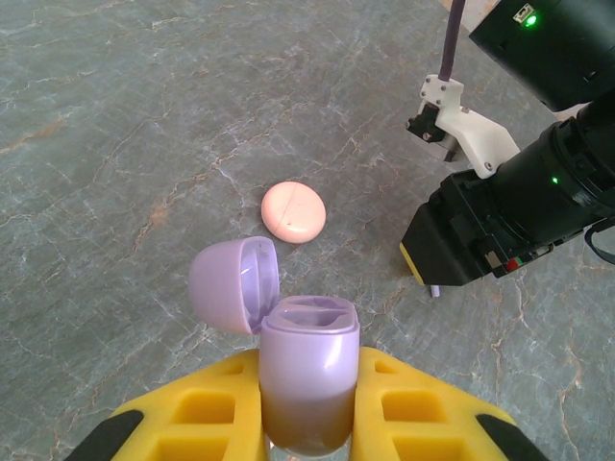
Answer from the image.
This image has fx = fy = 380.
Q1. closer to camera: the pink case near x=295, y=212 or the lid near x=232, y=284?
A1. The lid

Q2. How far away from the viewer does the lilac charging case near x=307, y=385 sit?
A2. About 6.7 centimetres

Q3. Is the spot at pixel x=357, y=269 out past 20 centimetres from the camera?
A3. Yep

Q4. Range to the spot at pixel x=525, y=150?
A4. About 22.0 centimetres

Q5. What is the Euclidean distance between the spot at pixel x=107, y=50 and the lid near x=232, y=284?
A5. About 33.4 centimetres

